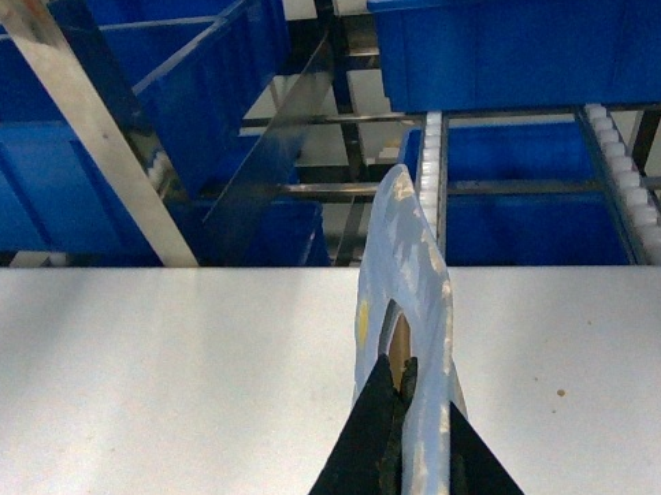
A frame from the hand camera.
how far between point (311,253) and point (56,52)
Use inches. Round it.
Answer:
27 in.
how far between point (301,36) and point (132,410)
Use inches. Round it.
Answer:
33 in.
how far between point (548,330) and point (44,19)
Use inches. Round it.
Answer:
16 in.
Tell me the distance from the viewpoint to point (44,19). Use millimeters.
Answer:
340 mm.
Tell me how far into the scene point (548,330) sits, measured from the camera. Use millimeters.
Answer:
409 mm.
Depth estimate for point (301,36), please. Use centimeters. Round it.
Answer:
107 cm.
